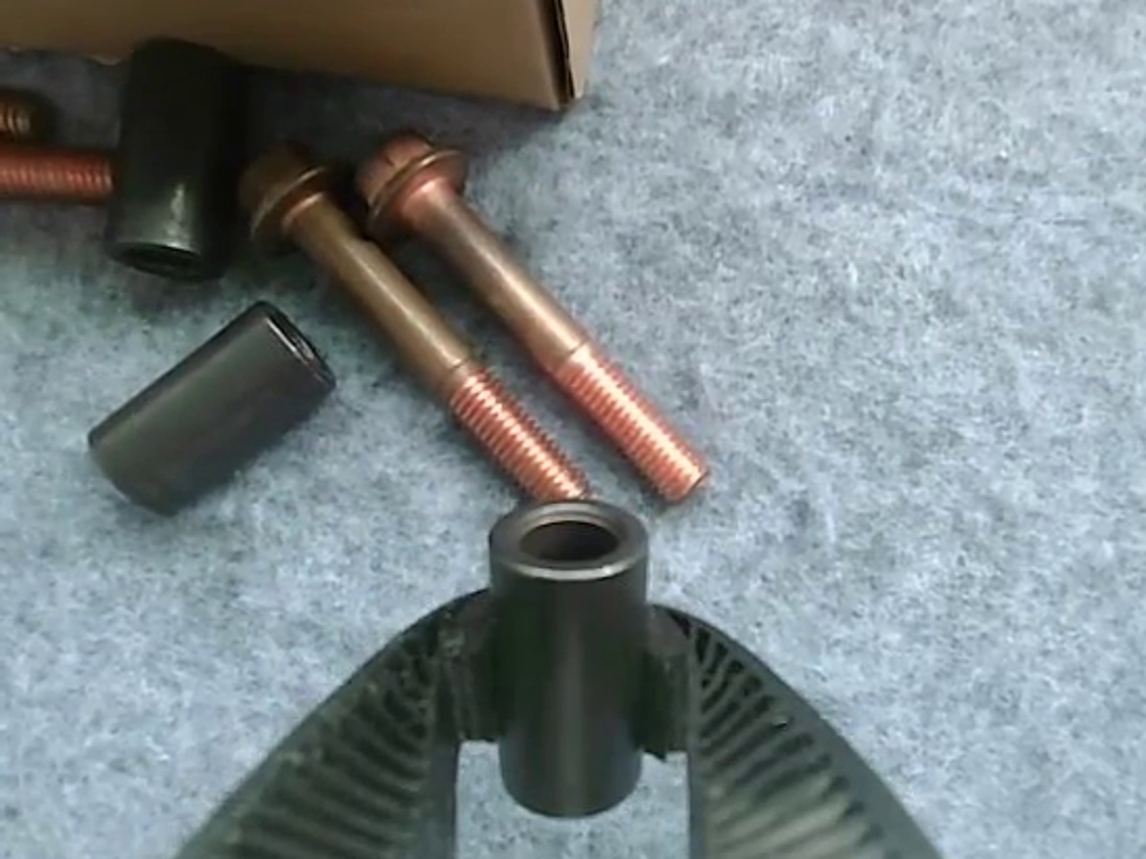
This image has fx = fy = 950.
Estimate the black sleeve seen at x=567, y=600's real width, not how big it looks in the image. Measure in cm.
approximately 1.7 cm
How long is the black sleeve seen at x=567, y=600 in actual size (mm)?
approximately 38 mm
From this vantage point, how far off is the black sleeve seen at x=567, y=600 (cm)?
approximately 10.5 cm
